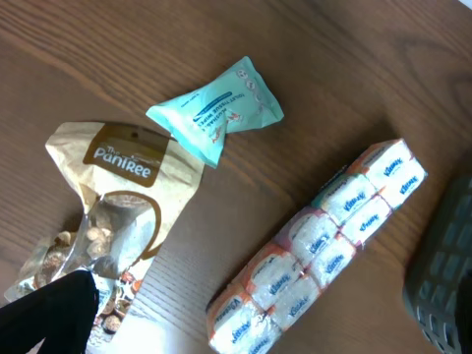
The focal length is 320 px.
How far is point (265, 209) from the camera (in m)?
0.372
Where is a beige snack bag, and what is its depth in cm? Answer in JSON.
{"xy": [131, 171], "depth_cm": 31.1}
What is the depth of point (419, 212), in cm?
40.2
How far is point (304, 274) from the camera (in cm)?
30.5
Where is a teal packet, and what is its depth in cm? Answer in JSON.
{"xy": [233, 106], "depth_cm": 32.6}
